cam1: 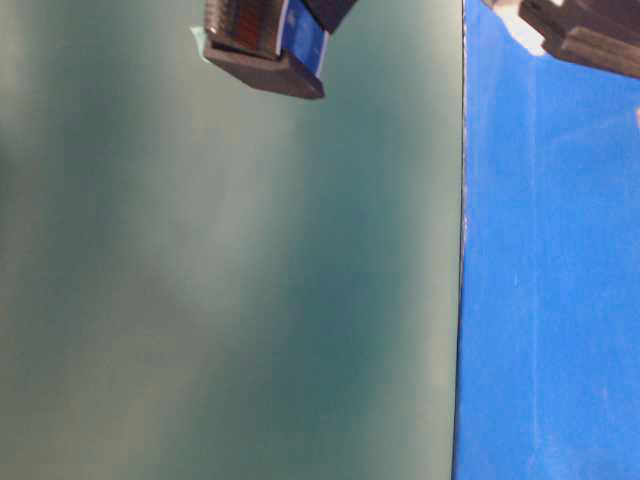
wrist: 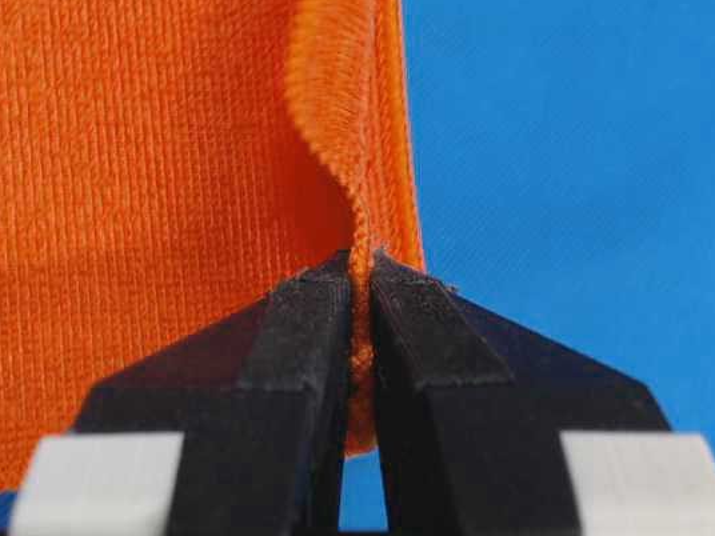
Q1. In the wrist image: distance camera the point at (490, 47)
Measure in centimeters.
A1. approx. 20 cm

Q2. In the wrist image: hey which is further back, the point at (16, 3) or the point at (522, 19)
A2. the point at (522, 19)

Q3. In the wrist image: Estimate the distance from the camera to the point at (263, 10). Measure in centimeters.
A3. approx. 19 cm

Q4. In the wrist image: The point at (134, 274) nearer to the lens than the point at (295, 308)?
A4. no

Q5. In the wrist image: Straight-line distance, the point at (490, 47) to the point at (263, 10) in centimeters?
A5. approx. 6 cm

